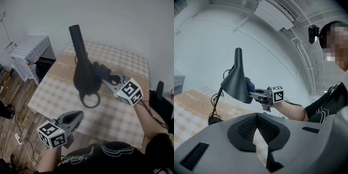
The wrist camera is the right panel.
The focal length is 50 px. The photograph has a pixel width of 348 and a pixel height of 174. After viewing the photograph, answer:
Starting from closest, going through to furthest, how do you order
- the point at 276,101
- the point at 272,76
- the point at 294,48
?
the point at 276,101 → the point at 272,76 → the point at 294,48

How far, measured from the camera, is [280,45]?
1404 mm

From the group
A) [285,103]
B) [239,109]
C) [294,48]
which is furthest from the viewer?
[294,48]

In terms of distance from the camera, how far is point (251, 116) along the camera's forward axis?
90 millimetres

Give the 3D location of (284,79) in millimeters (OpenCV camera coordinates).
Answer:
(774, -253, 1635)

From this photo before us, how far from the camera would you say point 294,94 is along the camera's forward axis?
2128mm

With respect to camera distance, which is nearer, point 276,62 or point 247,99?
point 247,99

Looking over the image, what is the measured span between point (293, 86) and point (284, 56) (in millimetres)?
1184

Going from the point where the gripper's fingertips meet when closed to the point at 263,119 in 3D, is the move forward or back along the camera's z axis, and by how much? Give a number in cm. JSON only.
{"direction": "back", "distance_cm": 2.5}

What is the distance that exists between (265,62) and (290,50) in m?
1.41

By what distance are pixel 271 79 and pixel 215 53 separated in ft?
4.62

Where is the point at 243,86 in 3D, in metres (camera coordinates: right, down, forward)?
(-0.072, -0.001, 0.201)

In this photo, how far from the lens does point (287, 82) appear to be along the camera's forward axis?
5.704 ft

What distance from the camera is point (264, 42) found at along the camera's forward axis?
1126 millimetres

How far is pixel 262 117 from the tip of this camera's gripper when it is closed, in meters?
0.02

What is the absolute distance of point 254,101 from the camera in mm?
1156

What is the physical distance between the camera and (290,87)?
1.88 meters

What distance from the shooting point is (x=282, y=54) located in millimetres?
1493

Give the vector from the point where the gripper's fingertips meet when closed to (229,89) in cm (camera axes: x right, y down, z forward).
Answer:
(-11.1, -4.7, 5.3)

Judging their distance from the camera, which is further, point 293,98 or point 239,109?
point 293,98

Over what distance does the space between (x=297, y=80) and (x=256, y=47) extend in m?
2.13

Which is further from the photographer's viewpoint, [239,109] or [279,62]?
[279,62]

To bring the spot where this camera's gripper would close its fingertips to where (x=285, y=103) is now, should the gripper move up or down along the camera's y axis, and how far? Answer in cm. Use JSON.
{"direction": "down", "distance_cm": 4.9}

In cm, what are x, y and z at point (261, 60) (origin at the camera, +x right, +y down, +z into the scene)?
(1.9, -63.3, 115.7)

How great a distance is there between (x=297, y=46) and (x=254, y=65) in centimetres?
152.6

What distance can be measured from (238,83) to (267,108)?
219mm

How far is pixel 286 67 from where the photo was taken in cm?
162.7
